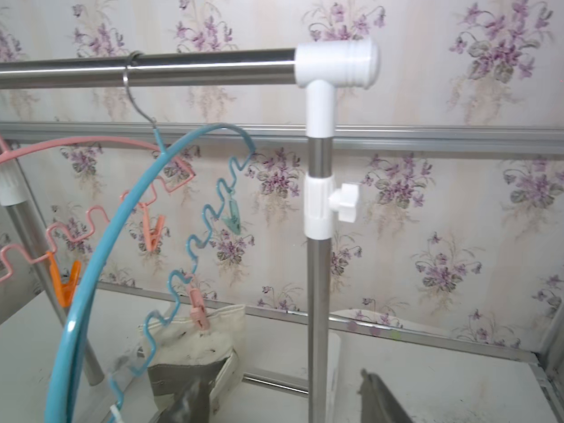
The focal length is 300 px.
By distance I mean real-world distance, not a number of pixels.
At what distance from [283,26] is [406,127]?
0.258 meters

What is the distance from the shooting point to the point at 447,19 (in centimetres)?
46.3

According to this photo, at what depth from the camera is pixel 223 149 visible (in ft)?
2.082

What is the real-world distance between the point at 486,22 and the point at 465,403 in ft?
1.831

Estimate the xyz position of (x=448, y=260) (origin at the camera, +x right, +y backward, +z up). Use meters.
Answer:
(0.335, -0.614, -0.092)

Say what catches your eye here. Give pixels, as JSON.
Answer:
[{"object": "blue hanger", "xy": [86, 276]}]

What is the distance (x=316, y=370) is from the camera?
341 mm

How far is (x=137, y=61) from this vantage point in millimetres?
254

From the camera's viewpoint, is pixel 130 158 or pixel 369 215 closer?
pixel 369 215

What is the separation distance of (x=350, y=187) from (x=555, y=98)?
1.459ft

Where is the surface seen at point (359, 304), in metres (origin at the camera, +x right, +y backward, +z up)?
(0.182, -0.709, -0.204)

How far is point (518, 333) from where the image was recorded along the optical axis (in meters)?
0.630

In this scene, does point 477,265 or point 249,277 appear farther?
point 249,277

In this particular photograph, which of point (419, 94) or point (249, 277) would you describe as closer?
point (419, 94)

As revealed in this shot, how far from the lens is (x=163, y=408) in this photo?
0.441 meters

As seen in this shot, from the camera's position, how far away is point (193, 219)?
0.699 meters

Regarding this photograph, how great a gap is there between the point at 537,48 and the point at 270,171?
45.9 centimetres

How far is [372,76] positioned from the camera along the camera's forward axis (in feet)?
0.660
